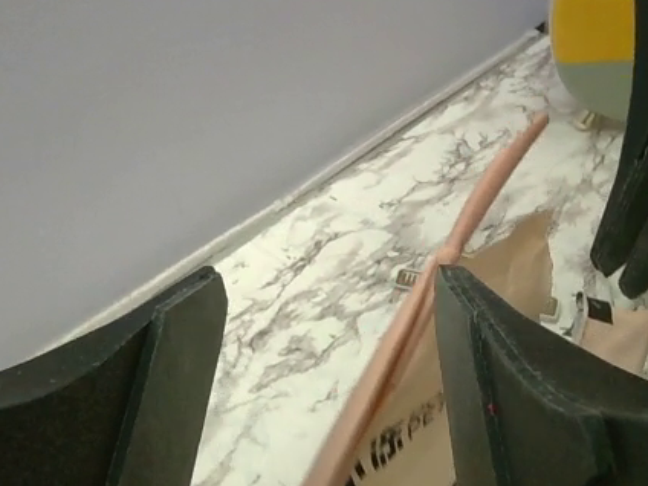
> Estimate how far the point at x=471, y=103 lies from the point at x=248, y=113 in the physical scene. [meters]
About 0.314 metres
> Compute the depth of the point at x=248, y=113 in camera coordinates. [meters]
About 0.647 metres
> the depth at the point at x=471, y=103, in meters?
About 0.784 metres
